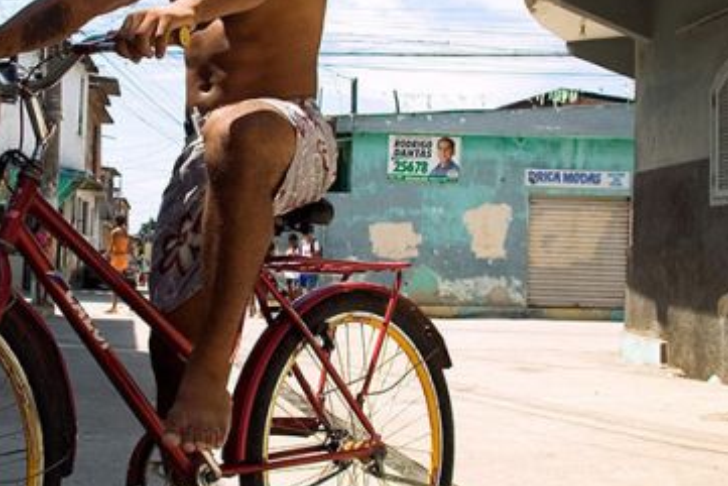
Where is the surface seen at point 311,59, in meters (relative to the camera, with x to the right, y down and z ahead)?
(-0.13, -0.44, 2.88)

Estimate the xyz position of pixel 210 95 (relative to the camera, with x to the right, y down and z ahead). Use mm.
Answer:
(-369, -353, 2843)

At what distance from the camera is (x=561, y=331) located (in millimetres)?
18682

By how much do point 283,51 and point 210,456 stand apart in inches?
37.4

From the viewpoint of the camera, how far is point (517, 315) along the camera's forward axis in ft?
84.4

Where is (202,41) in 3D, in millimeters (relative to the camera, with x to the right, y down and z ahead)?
(-390, -487, 2851)

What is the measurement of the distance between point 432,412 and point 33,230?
1244mm

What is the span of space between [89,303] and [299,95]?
1691 centimetres

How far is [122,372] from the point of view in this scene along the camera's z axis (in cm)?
253

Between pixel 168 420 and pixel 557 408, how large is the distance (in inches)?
210

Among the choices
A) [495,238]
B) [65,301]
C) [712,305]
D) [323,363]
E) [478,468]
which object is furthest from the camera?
[495,238]

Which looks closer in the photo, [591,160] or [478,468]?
[478,468]

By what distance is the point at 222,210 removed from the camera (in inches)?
99.5

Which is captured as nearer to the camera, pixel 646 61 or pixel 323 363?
pixel 323 363

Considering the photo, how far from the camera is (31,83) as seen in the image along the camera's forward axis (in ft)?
7.66

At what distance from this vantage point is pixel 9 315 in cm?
226

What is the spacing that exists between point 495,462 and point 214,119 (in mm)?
3108

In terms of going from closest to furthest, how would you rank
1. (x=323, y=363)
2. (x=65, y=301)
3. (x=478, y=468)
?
1. (x=65, y=301)
2. (x=323, y=363)
3. (x=478, y=468)

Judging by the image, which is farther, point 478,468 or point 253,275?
point 478,468

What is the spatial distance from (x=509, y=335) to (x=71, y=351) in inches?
342

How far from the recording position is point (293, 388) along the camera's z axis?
2918mm

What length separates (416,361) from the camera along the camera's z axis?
10.4 feet

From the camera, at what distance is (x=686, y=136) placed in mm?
10726
